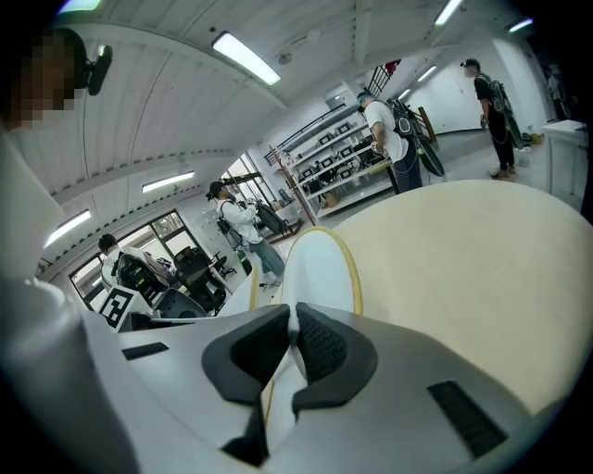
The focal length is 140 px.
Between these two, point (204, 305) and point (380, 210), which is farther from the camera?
point (204, 305)

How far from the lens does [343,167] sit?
2.726 metres

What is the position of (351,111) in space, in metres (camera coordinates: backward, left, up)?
(-2.224, -1.188, 2.505)

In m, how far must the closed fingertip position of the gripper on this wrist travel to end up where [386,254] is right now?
0.387

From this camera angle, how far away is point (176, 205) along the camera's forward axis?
3.627 metres

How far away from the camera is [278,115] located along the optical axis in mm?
2783

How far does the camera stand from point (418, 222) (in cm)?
38.6

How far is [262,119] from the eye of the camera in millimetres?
2908

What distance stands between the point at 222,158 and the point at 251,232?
3.057m

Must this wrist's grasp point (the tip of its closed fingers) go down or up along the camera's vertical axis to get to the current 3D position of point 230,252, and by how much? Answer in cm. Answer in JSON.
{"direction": "down", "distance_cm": 55.8}

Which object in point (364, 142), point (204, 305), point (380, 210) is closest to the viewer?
point (380, 210)

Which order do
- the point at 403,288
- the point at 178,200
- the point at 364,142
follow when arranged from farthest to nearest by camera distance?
the point at 178,200 → the point at 364,142 → the point at 403,288

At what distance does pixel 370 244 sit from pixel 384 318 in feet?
0.888

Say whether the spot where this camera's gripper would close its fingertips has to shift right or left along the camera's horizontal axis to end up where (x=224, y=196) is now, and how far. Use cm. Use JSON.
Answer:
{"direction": "left", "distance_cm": 88.3}

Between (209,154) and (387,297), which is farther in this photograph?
(209,154)

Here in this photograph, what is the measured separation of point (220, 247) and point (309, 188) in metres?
3.104

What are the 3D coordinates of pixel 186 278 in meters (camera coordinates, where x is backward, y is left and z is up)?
(-1.373, 1.261, -0.533)

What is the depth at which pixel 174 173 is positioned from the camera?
2.540m

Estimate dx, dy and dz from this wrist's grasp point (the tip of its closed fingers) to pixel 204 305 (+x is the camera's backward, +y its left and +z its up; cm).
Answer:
(-140.9, 115.1, -88.1)

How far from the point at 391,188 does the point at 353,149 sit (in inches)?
46.14

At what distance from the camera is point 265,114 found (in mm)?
2750

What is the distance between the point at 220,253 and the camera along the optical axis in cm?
390.8

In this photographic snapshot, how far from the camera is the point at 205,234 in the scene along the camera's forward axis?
145.05 inches

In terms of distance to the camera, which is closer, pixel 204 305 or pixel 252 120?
pixel 204 305

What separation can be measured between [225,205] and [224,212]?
0.093 metres

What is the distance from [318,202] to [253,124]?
8.716 feet

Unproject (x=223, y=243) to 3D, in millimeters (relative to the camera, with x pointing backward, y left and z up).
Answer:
(-4092, 2182, -341)
